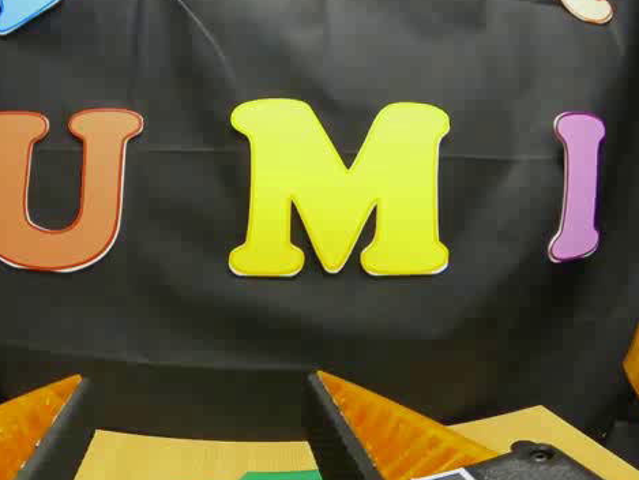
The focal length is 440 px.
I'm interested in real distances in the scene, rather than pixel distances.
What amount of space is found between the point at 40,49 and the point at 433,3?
0.71 metres

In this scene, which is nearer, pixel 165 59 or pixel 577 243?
pixel 165 59

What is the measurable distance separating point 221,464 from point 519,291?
1.885 ft

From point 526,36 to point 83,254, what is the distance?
0.92 meters

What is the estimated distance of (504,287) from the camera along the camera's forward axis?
693 mm

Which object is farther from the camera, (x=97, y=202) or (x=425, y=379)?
(x=425, y=379)

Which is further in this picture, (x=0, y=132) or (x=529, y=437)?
(x=529, y=437)

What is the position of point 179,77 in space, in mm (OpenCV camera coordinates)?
(-207, -285, 599)

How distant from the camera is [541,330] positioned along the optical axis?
732 millimetres

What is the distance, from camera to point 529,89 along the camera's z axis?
706 millimetres

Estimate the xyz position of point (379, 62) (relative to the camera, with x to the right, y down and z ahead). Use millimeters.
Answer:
(110, -316, 644)

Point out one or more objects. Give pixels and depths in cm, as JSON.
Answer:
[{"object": "light wooden table", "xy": [160, 464], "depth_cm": 54.8}]

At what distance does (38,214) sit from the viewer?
0.55 metres

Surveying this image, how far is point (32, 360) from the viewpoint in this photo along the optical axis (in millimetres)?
562

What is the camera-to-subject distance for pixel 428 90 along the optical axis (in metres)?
0.66

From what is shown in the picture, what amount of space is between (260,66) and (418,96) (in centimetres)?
25.7

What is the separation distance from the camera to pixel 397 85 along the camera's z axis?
0.65 metres

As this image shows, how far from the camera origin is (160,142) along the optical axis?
0.59 metres
